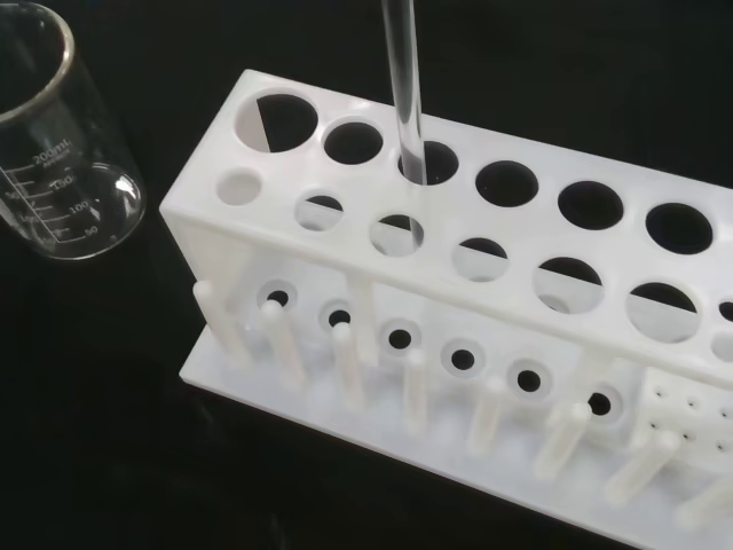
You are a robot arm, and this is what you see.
<question>What distance is the rod seen at x=403, y=80 from the camera at in centimetres?</question>
<answer>19.6 cm.</answer>
<question>Along the viewing direction, how far away is the spot at x=567, y=215 in centimetres?</question>
<answer>33.6 cm.</answer>
<question>Depth estimate for the spot at x=247, y=25, please. Give it in centimetres.</question>
<answer>41.5 cm.</answer>
